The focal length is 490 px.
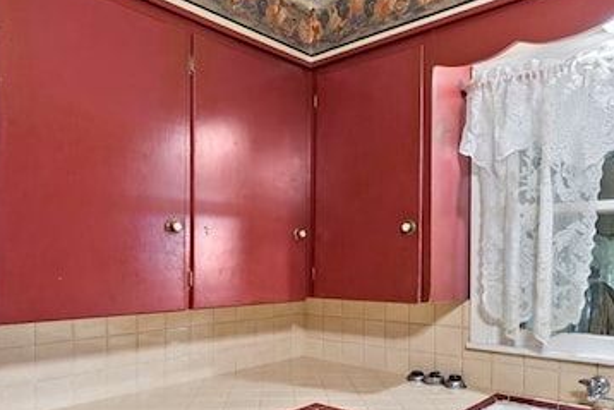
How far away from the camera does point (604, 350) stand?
152 cm

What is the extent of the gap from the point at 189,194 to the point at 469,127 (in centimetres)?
99

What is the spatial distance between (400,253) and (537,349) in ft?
1.91

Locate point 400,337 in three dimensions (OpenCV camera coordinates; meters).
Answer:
(0.38, 0.54, 1.94)

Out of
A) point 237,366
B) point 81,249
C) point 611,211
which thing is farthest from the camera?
point 237,366

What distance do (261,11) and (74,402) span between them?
1.44m

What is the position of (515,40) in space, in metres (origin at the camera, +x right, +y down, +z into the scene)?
(0.59, -0.46, 1.45)

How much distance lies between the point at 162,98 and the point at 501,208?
1.18 metres

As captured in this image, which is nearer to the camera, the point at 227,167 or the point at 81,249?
the point at 81,249

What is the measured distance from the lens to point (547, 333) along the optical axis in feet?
5.13

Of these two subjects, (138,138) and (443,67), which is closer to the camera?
(138,138)

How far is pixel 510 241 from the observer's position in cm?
167

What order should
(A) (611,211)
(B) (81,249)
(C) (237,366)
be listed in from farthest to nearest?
(C) (237,366)
(A) (611,211)
(B) (81,249)

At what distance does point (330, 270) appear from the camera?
5.92 ft

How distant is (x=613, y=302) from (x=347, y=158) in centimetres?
101

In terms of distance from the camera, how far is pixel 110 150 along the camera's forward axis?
1.32m

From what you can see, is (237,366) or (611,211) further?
(237,366)

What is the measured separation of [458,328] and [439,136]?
71 cm

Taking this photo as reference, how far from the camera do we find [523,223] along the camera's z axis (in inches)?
66.1

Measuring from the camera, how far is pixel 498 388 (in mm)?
1664

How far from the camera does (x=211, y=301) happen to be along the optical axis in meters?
1.52

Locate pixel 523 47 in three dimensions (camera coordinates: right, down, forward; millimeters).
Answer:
(739, -527, 1727)

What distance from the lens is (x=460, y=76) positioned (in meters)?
1.79
